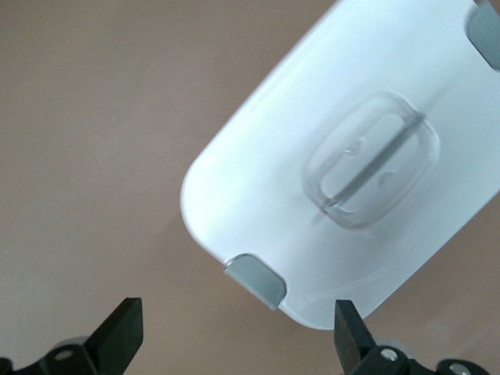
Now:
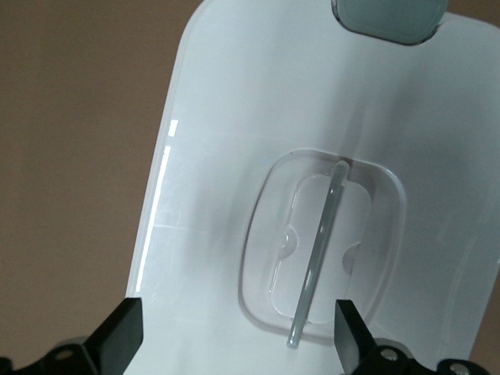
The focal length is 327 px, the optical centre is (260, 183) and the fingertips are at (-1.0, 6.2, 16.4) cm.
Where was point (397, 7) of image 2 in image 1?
[499, 38]
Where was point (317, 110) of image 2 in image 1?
[419, 75]
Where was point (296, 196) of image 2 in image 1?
[377, 121]
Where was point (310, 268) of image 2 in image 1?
[361, 172]
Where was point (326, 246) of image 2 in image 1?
[381, 164]
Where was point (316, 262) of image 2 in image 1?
[369, 171]
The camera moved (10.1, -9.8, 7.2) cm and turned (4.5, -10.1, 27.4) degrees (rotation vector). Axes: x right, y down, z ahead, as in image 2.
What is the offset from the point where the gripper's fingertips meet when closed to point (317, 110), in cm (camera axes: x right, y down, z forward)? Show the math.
In image 1: (419, 75)
Lens distortion: small
With the camera's turn undone = (419, 75) rotated by (-4.5, 10.1, -27.4) degrees = (420, 16)
Shift in x = 420 - 317 = 103 px
Pixels from centre = 420 - 260 = 160 px
Depth = (focal length * move right - pixels from centre * move ahead) / shift = (327 * 10.1 - 160 * 7.2) / 103 = (3302.7 - 1152) / 103 = 2150.7 / 103 = 20.9 cm
Right of the camera = (x - centre x) * depth / focal length = (317 - 260) * 20.9 / 327 = 3.6 cm
Down from the camera = (y - centre y) * depth / focal length = (110 - 183) * 20.9 / 327 = -4.7 cm
From the fingertips = (right, down, depth) - fingertips = (3.6, -4.7, 20.9) - (-1.0, 6.2, 16.4) = (4.6, -10.9, 4.5) cm
Between the fingers? no
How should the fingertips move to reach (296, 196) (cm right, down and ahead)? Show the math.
In image 1: (377, 121)
Lens distortion: small
With the camera's turn undone = (377, 121) rotated by (-4.5, 10.1, -27.4) degrees = (402, 80)
Shift in y = 80 - 196 = -116 px
Pixels from centre = 80 - 183 = -103 px
Depth = (focal length * move down - pixels from centre * move ahead) / shift = (327 * (-9.8) - (-103) * 7.2) / (-116) = (-3204.6 - (-741.6)) / (-116) = -2463 / (-116) = 21.2 cm
Right of the camera = (x - centre x) * depth / focal length = (296 - 260) * 21.2 / 327 = 2.3 cm
Down from the camera = (y - centre y) * depth / focal length = (196 - 183) * 21.2 / 327 = 0.8 cm
From the fingertips = (right, down, depth) - fingertips = (2.3, 0.8, 21.2) - (-1.0, 6.2, 16.4) = (3.3, -5.4, 4.8) cm
Between the fingers? no
